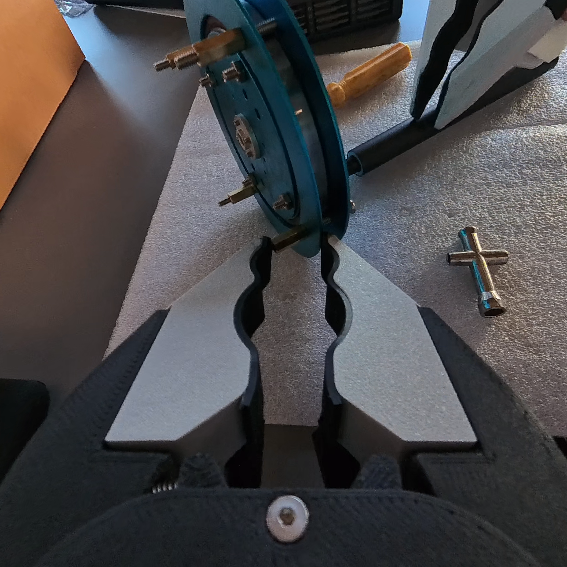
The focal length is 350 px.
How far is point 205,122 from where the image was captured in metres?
0.269

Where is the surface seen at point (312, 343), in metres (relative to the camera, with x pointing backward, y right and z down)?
(-0.167, 0.014, 0.028)

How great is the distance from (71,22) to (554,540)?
1.896 ft

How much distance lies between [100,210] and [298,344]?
0.171m

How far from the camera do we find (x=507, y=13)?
0.502 feet

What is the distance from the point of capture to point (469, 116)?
0.716 ft

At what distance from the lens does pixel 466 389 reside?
0.072 meters

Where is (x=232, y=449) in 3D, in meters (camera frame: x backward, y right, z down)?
(-0.075, -0.010, 0.034)

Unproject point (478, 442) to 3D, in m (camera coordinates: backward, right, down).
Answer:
(-0.063, 0.035, 0.028)

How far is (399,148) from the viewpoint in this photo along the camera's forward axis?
203 millimetres

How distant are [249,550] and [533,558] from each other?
0.129 feet

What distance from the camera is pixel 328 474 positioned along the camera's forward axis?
0.464ft

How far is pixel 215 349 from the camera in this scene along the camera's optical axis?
0.275ft

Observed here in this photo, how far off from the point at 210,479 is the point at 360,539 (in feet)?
0.082

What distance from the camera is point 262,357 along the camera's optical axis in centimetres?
16.8

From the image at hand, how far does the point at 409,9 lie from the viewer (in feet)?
0.993
